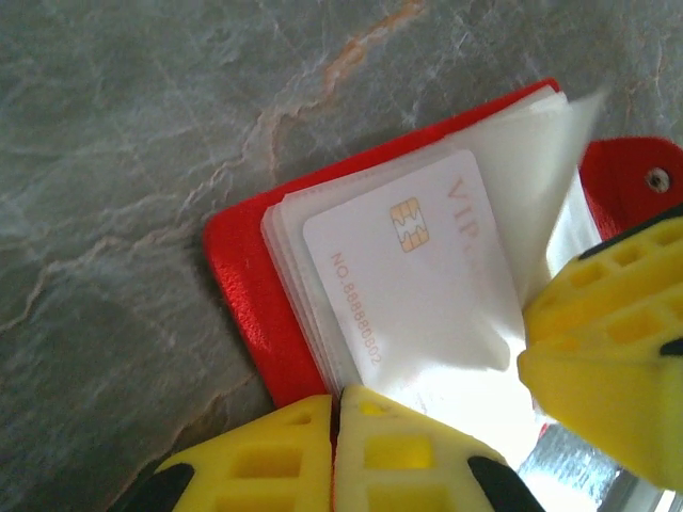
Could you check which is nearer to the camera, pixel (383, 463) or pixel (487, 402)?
pixel (383, 463)
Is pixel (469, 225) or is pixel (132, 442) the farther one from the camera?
pixel (469, 225)
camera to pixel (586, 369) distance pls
about 0.095 metres
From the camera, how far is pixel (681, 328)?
about 0.087 metres
